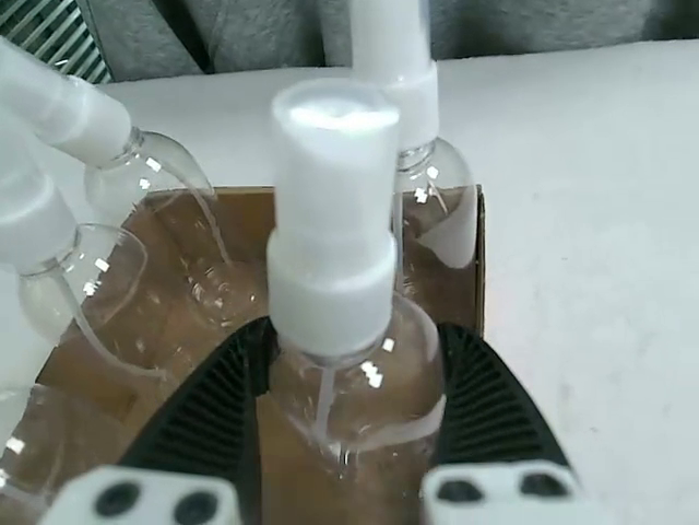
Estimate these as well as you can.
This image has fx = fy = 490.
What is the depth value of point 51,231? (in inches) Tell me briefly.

That's 5.4 inches.

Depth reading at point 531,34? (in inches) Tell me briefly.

Looks like 13.3 inches.

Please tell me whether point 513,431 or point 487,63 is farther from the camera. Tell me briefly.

Point 487,63 is further away.

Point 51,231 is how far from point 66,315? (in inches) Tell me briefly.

It comes to 1.2 inches.

